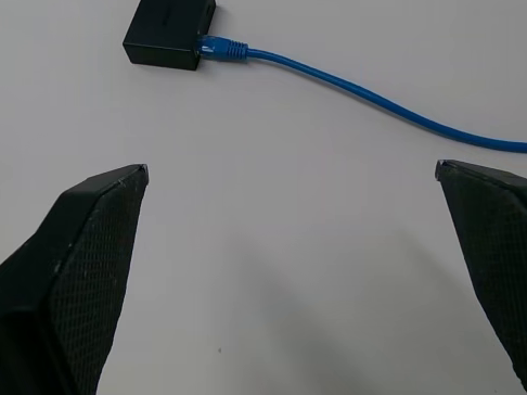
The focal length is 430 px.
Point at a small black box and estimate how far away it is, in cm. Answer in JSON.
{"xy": [175, 12], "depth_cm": 25.6}
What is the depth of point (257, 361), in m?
0.158
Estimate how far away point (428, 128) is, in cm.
22.4
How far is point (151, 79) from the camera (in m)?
0.256
